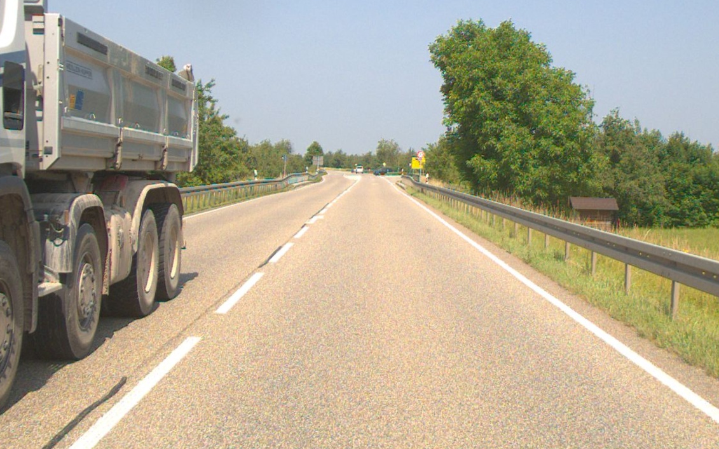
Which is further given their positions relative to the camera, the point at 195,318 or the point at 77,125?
the point at 195,318

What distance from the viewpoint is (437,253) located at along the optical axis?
61.4 feet

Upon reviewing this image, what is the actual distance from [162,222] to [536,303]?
4315 millimetres

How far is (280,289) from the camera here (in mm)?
12894

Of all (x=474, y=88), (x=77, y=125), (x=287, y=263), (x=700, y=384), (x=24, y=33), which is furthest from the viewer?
(x=474, y=88)

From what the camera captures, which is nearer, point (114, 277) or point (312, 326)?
point (114, 277)

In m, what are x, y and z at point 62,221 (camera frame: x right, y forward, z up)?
(-2.26, 7.90, 0.02)

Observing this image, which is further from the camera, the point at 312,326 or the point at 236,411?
the point at 312,326

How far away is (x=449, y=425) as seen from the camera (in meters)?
6.23

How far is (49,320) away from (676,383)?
448cm

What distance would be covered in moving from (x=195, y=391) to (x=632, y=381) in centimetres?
315

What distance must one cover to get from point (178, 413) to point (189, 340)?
8.99ft

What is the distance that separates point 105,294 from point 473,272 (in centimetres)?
767

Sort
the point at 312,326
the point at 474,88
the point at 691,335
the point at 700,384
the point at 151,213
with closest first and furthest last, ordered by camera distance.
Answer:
the point at 700,384 < the point at 691,335 < the point at 312,326 < the point at 151,213 < the point at 474,88

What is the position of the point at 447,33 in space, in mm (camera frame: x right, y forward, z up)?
(4814, 55632, 9934)

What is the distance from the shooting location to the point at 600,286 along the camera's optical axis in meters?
13.0

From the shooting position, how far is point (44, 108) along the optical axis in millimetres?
7077

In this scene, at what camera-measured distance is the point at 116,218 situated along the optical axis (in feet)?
29.9

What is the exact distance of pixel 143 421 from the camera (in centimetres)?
617

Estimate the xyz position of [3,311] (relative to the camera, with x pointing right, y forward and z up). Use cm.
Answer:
(-219, 643, -51)

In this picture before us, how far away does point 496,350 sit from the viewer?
881cm

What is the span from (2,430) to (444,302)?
663 cm

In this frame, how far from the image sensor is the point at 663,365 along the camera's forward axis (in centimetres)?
820
